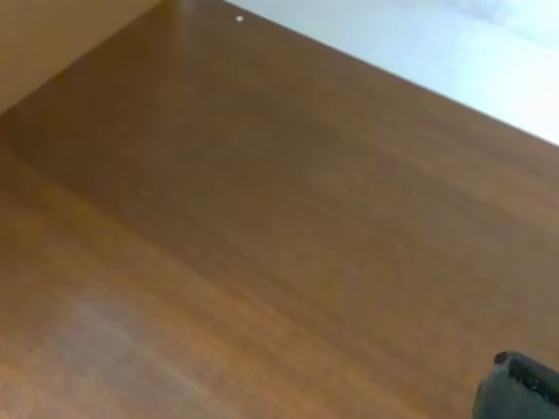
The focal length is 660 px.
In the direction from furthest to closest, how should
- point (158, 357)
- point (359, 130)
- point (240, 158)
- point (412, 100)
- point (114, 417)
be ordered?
point (412, 100)
point (359, 130)
point (240, 158)
point (158, 357)
point (114, 417)

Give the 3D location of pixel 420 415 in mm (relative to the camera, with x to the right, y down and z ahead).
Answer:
(111, 167, 576)

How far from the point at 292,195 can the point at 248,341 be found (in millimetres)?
185

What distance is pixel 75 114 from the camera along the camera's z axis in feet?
2.375

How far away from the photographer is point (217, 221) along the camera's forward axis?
66.3cm

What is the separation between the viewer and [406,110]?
840mm

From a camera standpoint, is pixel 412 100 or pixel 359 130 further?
pixel 412 100

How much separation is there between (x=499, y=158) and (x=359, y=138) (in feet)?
0.536

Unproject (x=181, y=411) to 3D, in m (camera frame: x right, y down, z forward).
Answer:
(-0.080, 0.160, 0.530)

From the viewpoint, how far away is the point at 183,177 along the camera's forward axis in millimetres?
693

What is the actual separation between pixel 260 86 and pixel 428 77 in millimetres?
217

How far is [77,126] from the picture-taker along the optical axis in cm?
71.2

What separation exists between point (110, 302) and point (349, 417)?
0.727 ft

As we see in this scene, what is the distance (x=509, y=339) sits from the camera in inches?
25.44

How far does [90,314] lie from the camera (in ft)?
1.858

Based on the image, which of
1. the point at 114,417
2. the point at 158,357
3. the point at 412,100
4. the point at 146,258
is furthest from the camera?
the point at 412,100

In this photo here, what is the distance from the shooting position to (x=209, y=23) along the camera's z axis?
89.0cm

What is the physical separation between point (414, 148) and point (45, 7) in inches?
17.74

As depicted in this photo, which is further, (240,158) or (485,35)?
(485,35)

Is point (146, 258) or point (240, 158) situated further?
point (240, 158)

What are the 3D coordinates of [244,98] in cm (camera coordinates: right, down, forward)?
(-4.5, -13.6, 79.9)

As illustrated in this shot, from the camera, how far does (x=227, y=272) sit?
0.627 metres

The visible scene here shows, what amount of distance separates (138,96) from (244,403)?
0.390m
